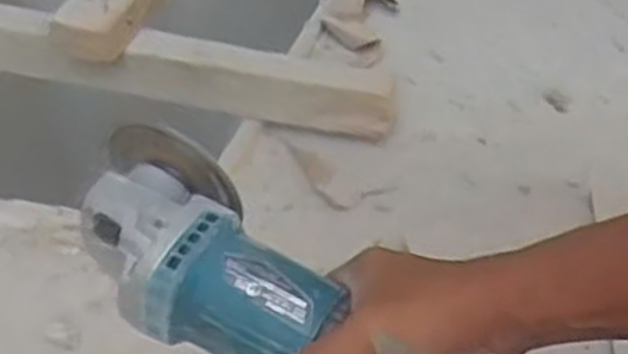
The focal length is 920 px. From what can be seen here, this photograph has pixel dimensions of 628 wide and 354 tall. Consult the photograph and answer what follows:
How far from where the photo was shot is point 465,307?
441 millimetres

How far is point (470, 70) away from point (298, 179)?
24.0 centimetres

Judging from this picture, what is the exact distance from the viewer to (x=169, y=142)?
0.525 m

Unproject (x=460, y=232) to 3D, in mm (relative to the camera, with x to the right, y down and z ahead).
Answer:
(136, 52, 846)

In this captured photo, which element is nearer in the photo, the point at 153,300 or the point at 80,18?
the point at 153,300

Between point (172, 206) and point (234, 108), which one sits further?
point (234, 108)

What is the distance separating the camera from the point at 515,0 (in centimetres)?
107.2

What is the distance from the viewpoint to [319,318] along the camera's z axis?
47.4 cm

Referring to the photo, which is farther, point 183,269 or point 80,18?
point 80,18

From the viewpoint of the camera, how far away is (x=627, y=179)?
2.857 ft

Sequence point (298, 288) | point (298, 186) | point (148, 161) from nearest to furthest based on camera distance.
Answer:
point (298, 288), point (148, 161), point (298, 186)

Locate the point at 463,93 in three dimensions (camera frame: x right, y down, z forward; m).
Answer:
(0.159, -0.090, 0.971)

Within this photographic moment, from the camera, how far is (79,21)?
2.974ft

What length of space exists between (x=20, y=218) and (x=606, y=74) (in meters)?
0.596

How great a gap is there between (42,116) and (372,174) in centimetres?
61.4

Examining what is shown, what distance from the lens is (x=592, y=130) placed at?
90.4cm

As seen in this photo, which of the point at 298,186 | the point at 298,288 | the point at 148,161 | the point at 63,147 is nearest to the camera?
the point at 298,288

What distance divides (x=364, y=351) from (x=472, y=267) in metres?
0.069

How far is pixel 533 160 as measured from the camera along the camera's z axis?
891mm

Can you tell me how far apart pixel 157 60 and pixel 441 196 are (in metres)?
0.300

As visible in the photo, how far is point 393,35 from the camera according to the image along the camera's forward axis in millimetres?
1033

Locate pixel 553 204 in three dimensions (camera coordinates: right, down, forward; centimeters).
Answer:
(22.6, 2.8, 85.0)

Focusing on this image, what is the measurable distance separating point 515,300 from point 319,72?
19.75 inches
